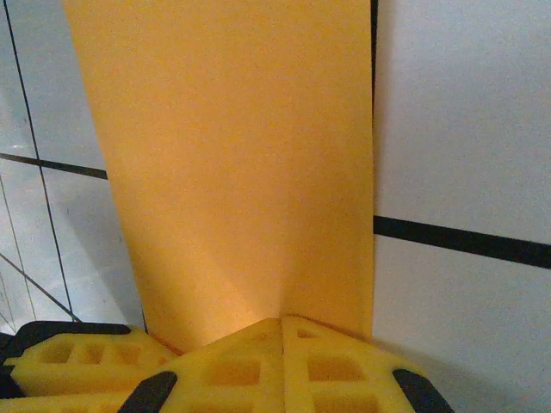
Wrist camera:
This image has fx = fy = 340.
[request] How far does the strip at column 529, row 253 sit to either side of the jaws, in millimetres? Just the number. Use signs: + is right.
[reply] 39
